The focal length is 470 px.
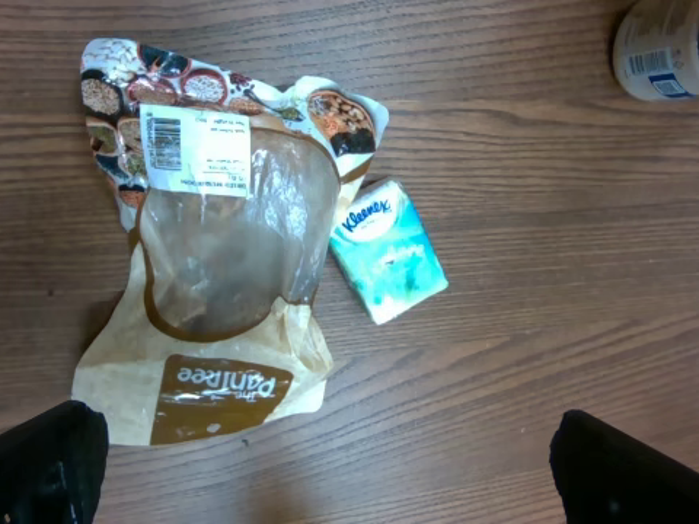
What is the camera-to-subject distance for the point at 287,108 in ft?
0.761

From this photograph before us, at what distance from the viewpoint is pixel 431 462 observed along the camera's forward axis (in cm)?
36.5

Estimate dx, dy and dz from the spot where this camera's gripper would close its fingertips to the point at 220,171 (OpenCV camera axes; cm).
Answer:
(-5.5, -7.7, 12.5)

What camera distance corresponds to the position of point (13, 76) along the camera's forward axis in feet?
0.754

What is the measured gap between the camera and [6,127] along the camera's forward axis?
9.22 inches

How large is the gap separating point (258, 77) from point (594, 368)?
33.3 centimetres

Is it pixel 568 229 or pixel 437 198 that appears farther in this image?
pixel 568 229

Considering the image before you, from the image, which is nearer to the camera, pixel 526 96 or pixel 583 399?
pixel 526 96

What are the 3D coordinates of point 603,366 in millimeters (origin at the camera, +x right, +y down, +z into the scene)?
(203, 83, 386)

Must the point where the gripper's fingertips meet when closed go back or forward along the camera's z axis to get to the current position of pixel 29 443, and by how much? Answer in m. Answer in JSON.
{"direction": "back", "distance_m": 0.022}

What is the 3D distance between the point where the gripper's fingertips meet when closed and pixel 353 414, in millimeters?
251

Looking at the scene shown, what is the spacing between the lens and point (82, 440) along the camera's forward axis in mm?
89

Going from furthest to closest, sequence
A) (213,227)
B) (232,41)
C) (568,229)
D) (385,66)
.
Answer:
(568,229) → (385,66) → (232,41) → (213,227)

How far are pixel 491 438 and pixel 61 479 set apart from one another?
34.9 cm

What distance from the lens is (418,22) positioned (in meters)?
0.280

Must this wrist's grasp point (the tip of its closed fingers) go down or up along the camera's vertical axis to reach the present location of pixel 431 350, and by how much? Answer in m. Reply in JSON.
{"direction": "down", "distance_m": 0.028}

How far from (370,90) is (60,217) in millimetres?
190

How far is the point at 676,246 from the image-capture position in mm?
374

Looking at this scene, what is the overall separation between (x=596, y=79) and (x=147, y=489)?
0.405 metres

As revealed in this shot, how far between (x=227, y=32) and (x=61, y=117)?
0.099 m

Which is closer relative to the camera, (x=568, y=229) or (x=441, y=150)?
(x=441, y=150)

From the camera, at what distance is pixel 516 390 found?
368 mm

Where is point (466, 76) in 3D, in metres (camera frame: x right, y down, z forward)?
(0.072, -0.115, 0.295)

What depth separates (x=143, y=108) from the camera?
20.4 cm

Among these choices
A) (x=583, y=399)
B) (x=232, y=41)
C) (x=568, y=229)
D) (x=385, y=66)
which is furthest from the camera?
(x=583, y=399)

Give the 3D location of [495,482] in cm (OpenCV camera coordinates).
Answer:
(11.9, 18.0, 38.8)

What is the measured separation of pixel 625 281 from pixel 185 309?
1.055 ft
